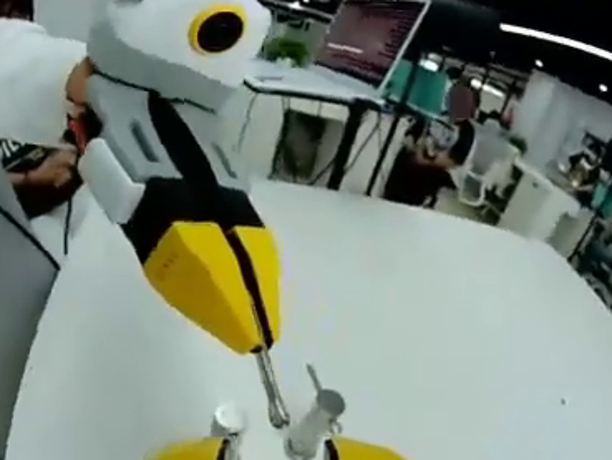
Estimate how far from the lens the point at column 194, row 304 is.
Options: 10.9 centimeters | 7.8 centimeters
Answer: 10.9 centimeters
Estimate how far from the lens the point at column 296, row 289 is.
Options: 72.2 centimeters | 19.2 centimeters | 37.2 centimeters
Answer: 37.2 centimeters
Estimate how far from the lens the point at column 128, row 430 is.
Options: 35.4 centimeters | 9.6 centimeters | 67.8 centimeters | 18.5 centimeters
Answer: 18.5 centimeters
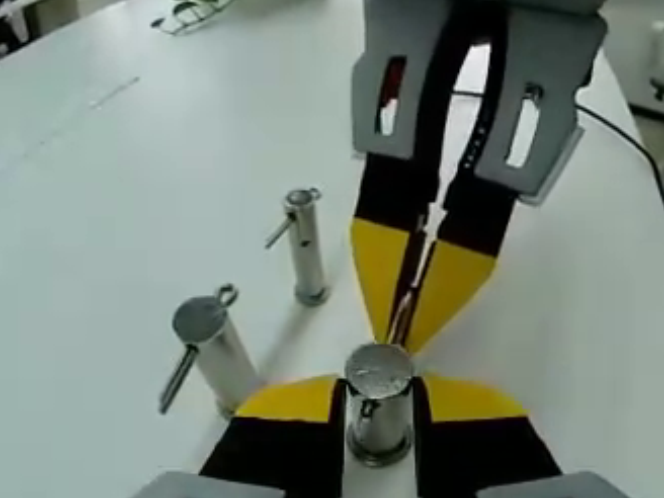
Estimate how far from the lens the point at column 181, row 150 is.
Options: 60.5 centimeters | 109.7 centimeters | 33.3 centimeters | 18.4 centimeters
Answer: 33.3 centimeters
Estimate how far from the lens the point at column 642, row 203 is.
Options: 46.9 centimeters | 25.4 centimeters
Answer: 25.4 centimeters
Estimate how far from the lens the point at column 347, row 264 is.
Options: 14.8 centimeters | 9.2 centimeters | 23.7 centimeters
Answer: 23.7 centimeters
